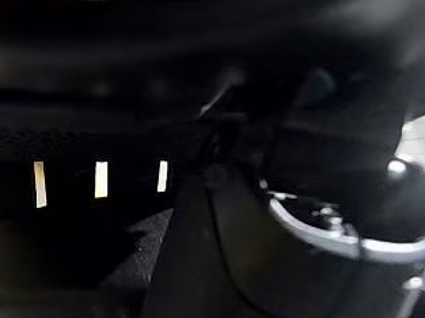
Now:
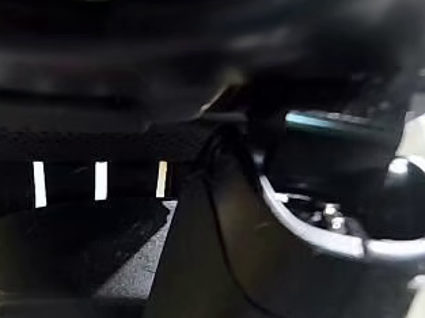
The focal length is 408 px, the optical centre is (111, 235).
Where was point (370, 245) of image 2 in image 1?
on the gripper
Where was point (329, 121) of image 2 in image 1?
moved
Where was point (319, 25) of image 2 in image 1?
on the gripper
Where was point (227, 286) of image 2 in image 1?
on the gripper
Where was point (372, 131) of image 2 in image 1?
on the gripper
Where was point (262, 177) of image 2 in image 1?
on the gripper
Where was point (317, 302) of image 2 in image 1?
on the gripper
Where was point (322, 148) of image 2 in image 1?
on the gripper
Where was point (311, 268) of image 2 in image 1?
on the gripper
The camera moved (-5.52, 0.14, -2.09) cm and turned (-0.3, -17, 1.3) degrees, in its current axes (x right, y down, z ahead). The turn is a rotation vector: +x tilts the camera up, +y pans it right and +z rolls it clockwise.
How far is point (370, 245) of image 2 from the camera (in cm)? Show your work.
In image 1: it moves with the camera, so can't triangulate
Estimated depth ≈ 5.6 cm
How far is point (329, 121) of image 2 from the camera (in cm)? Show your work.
In image 1: it moved, so can't triangulate
Estimated depth ≈ 5.6 cm
